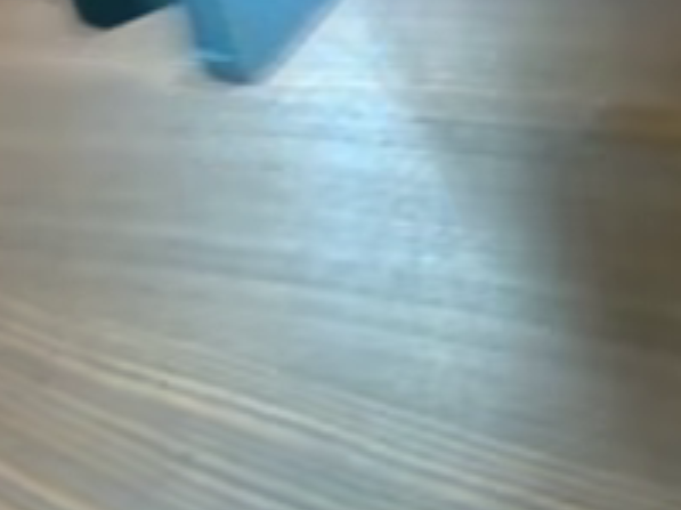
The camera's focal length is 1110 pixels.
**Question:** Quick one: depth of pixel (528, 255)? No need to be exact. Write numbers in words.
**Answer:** four hundred thirty-eight millimetres

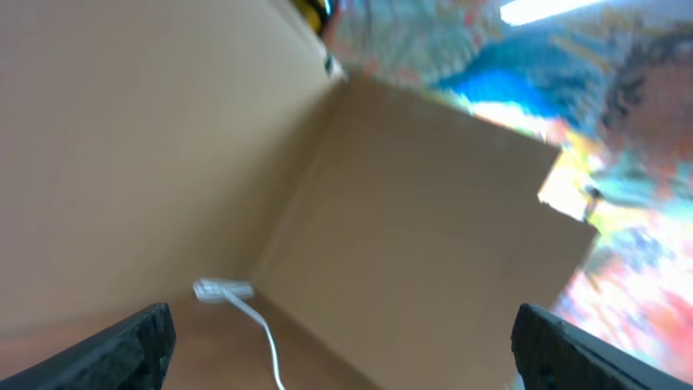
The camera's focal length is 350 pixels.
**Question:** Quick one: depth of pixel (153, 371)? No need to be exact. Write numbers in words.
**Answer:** eighty-five millimetres

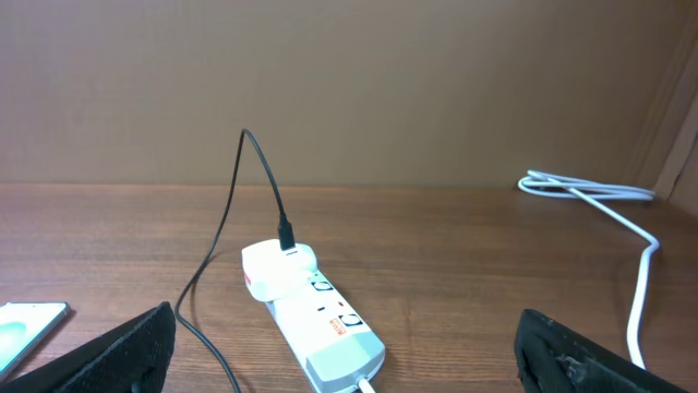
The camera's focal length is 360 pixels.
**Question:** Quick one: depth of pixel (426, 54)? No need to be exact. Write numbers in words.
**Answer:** five hundred fifty-nine millimetres

